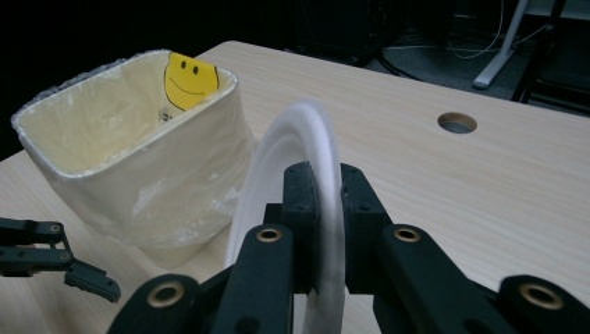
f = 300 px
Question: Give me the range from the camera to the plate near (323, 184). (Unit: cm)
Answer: 8.6 cm

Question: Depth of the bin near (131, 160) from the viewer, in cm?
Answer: 20.8 cm

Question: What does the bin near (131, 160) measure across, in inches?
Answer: 6.5 in

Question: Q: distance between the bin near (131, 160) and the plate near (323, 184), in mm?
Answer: 172 mm

